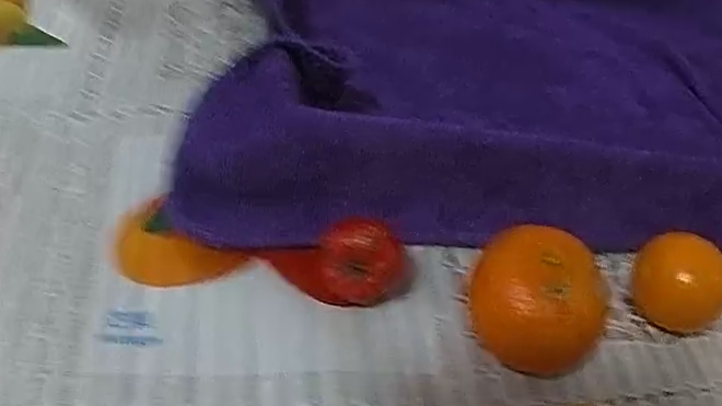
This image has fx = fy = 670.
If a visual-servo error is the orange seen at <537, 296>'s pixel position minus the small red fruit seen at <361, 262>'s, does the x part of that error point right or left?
right

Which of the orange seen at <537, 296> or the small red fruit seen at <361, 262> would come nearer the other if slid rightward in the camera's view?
the small red fruit

